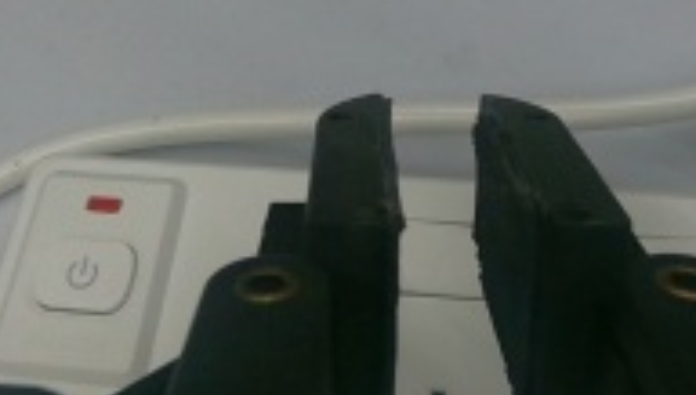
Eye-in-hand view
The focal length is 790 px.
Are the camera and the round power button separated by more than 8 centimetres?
Yes
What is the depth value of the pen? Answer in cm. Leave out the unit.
Pen not visible
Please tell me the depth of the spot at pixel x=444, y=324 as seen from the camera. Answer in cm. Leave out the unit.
13.7
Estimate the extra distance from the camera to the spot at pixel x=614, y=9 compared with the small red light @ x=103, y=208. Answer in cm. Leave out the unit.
3.9
